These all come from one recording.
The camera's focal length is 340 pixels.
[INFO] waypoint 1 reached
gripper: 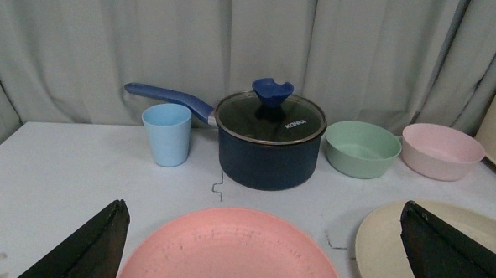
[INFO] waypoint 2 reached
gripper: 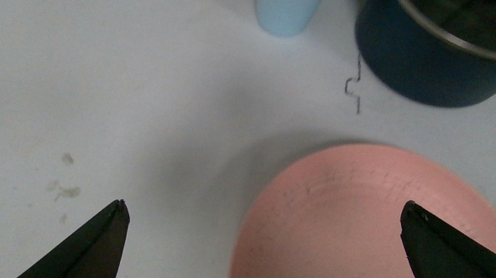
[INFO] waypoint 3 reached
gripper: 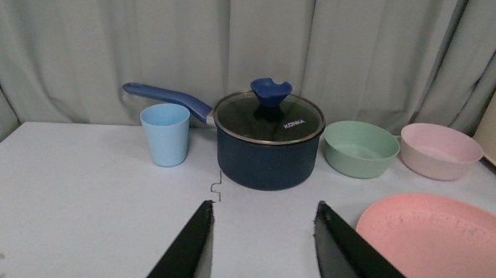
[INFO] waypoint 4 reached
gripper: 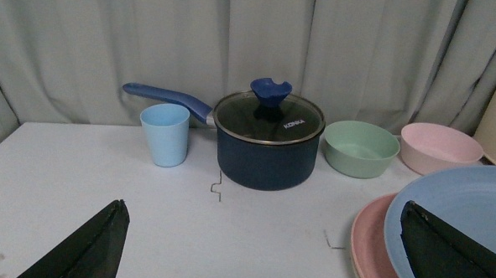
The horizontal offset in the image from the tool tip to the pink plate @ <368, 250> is 15.4 cm to the right.
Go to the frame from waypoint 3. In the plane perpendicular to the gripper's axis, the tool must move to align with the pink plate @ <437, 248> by 24.5 cm to the right and 25.2 cm down.
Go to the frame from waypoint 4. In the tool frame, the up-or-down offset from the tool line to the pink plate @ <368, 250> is 24.0 cm down.
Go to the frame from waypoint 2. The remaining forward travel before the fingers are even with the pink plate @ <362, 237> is 11.6 cm.
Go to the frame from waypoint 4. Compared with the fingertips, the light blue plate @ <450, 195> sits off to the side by 26.9 cm to the right.
